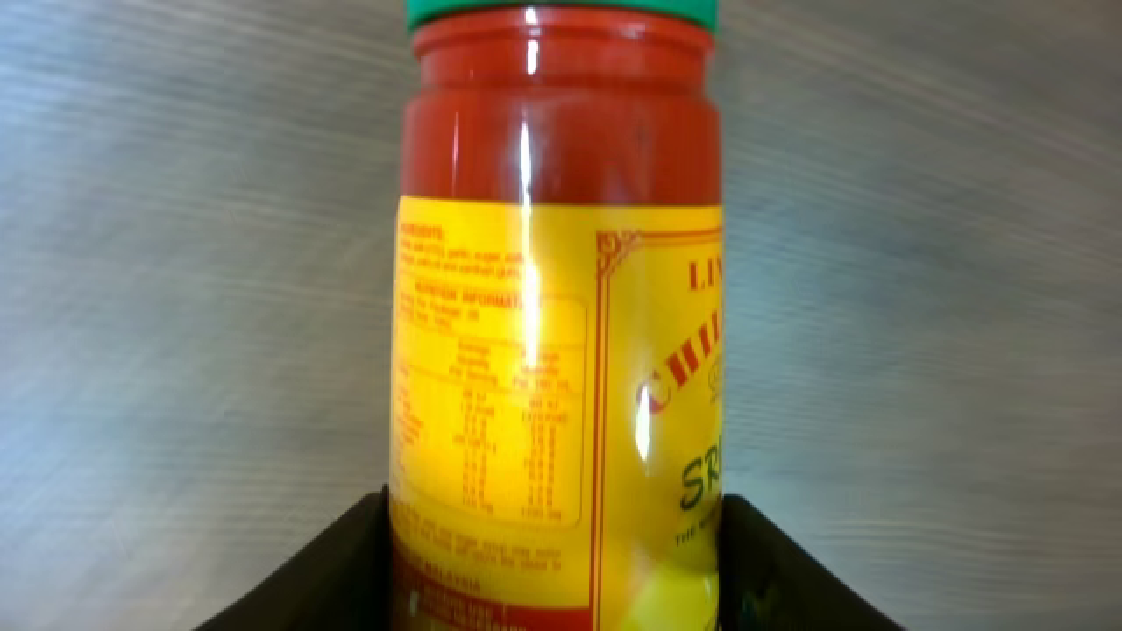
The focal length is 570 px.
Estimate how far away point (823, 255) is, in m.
0.13
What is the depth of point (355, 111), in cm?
9.6
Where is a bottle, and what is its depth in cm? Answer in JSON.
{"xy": [558, 325], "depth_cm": 6.8}
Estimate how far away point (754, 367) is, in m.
0.14
